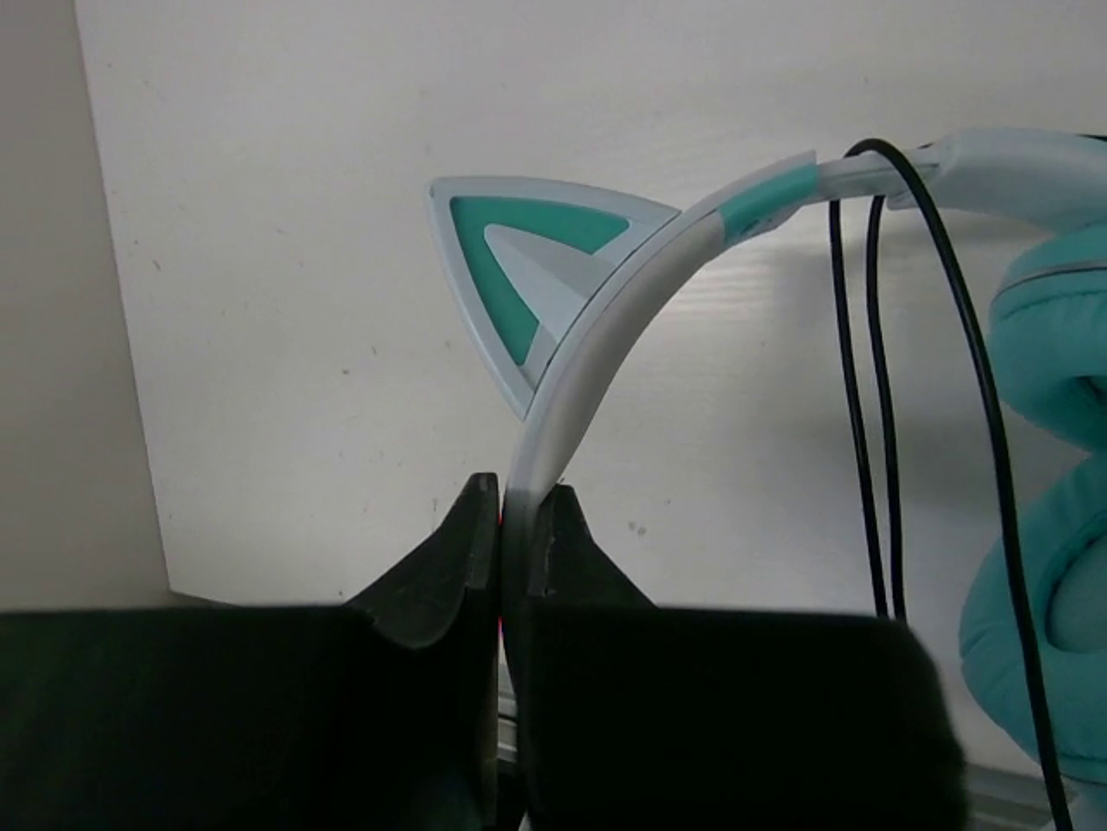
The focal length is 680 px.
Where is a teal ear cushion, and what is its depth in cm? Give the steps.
Location: (1047, 338)
Edges: (1047, 243), (1047, 428)
Size in pixels = 428 - 243 = 185 px
Physical size: about 4.3 cm
Distance from the camera = focal length * physical size / size in pixels = 680 * 4.3 / 185 = 15.8 cm
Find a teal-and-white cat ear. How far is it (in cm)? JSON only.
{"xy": [531, 246], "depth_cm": 13.5}
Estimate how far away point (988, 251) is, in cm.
23.1
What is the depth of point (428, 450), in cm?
36.7
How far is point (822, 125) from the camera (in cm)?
25.1
